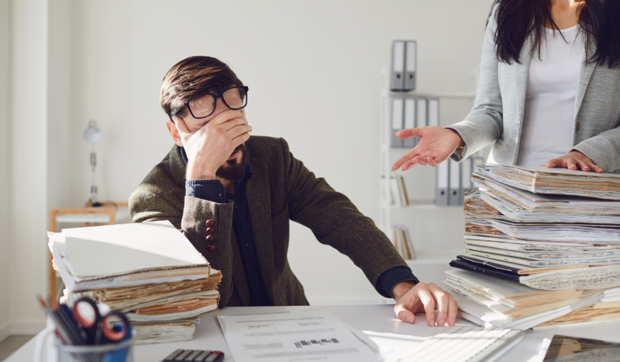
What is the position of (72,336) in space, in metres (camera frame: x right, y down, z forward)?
(-0.24, 0.16, 0.44)

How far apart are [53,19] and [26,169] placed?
92cm

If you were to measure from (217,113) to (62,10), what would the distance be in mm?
2329

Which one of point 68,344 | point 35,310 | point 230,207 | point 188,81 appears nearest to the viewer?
point 68,344

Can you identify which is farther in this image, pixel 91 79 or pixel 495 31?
pixel 91 79

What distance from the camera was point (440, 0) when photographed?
3.11 meters

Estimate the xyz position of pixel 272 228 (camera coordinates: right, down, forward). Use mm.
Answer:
(-106, 136, 1229)

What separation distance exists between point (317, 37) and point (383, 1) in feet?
1.78

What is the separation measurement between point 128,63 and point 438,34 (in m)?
2.20

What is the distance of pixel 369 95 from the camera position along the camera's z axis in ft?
10.2

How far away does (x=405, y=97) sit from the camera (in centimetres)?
290

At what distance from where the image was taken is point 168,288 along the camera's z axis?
2.11 ft

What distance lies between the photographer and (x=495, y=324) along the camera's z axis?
2.39ft

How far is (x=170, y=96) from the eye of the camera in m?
1.08

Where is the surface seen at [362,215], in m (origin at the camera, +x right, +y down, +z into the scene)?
(0.14, 0.09, 1.14)

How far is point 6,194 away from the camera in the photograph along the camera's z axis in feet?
8.15

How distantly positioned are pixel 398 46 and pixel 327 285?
1.72 metres

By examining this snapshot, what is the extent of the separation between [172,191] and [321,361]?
0.64 m

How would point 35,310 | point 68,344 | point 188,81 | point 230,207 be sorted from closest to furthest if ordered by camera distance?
point 68,344, point 230,207, point 188,81, point 35,310

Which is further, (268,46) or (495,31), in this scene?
(268,46)

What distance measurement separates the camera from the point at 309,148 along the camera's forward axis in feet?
10.2

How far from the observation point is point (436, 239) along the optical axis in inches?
127

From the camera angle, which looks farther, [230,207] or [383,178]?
[383,178]
